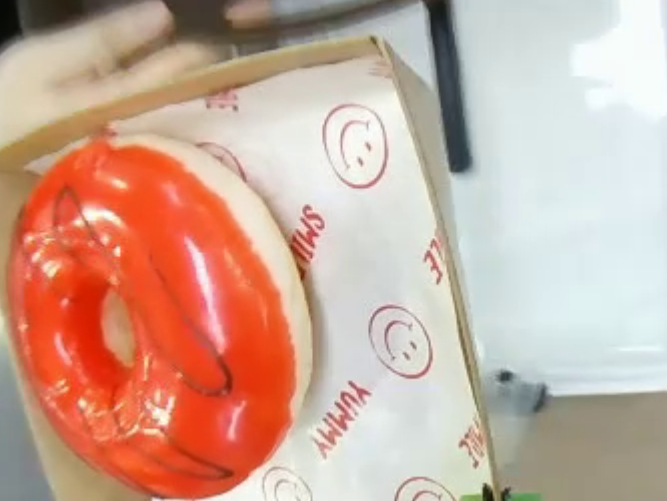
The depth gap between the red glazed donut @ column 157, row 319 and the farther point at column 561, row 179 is 34.1 cm.
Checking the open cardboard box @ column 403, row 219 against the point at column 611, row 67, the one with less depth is the open cardboard box @ column 403, row 219.
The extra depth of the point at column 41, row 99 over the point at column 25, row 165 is 10.5 cm.
